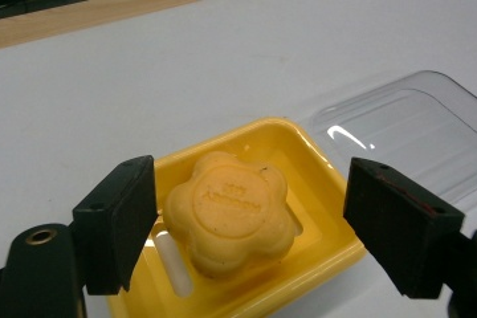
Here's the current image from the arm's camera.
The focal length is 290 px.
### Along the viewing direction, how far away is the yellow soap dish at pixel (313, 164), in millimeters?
Roughly 165 mm.

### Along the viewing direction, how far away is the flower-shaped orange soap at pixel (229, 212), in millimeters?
Roughly 131 mm.

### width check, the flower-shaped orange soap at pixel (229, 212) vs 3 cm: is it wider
Yes.

